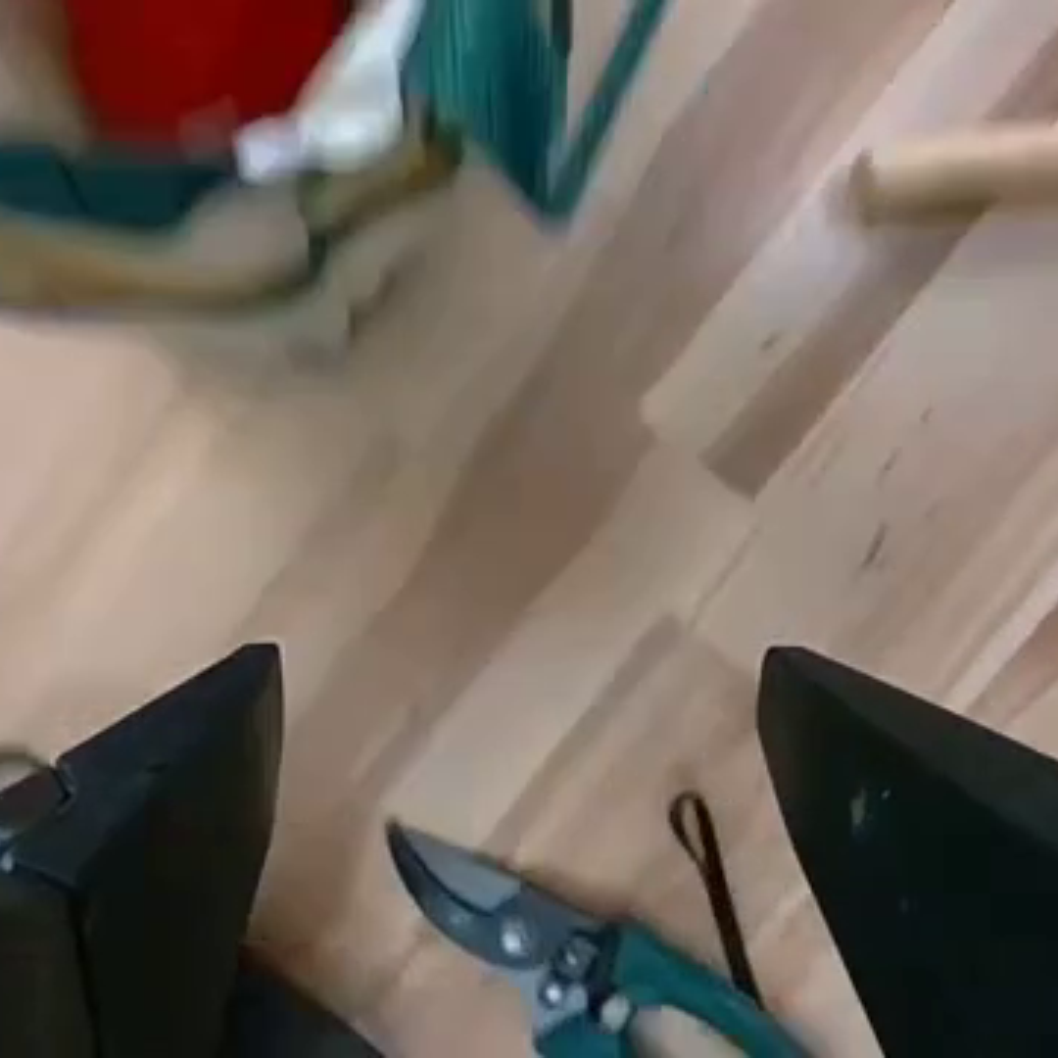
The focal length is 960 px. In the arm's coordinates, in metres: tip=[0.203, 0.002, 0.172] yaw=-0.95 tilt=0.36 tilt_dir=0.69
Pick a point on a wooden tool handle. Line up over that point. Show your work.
Wooden tool handle: at (997, 163)
Going straight down, the gripper lands at: (485, 608)
Gap right in the image ~ 0.136 m
Gap up in the image ~ 0.119 m
Image right, in the arm's axes = (cos(yaw), sin(yaw)) = (cos(-0.95), sin(-0.95)) = (0.582, -0.813)
Image up, in the arm's axes = (-sin(yaw), cos(yaw)) = (0.813, 0.582)
Move = gap right * image right + gap up * image up = 0.136 * (0.582, -0.813) + 0.119 * (0.813, 0.582) = (0.176, -0.041) m
Target = tip + move = (0.203, 0.002) + (0.176, -0.041) = (0.379, -0.039) m
Distance to move = sqrt(0.176**2 + (-0.041)**2) = 0.181 m
Lined up before the move (within 0.02 m)? 0.181 >= 0.02, so no
